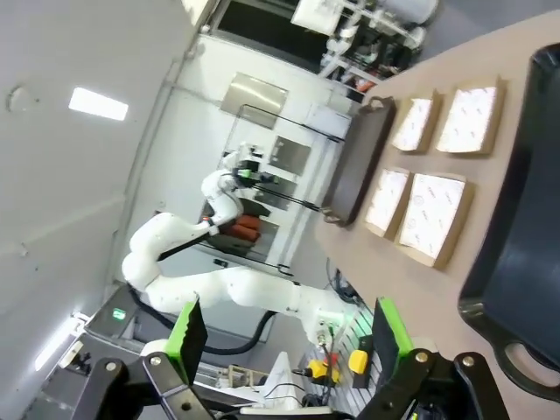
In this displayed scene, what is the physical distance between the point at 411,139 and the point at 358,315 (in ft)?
1.785

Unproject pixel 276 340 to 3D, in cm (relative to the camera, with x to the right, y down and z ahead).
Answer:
(-4.8, 157.0, 383.7)

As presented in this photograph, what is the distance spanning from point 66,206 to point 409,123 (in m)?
2.764

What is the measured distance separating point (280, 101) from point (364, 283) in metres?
3.857

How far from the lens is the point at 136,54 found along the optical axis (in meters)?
2.645

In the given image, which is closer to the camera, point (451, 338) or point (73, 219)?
point (451, 338)

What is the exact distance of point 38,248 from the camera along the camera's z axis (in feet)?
6.717

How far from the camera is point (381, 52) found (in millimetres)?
2798

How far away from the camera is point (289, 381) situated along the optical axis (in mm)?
1036

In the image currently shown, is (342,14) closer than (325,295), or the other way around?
(325,295)

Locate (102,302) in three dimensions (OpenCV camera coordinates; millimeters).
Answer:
(-2376, 1131, 3674)

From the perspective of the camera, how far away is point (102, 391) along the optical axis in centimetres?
7.2

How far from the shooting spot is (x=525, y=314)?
0.858 ft

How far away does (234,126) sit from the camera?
4.089 meters

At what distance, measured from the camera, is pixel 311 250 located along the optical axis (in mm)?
3833

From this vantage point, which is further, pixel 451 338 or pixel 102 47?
pixel 102 47

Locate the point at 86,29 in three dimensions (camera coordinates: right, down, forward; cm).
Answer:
(-143.9, -139.3, 172.9)

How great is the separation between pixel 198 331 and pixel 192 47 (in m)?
4.629

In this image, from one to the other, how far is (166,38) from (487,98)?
3670 millimetres

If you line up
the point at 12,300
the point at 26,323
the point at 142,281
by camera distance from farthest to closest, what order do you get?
the point at 26,323 → the point at 12,300 → the point at 142,281

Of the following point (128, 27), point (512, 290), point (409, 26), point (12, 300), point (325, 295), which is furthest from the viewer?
point (409, 26)

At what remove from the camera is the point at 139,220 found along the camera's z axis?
4081 mm

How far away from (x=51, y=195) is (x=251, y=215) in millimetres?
2503
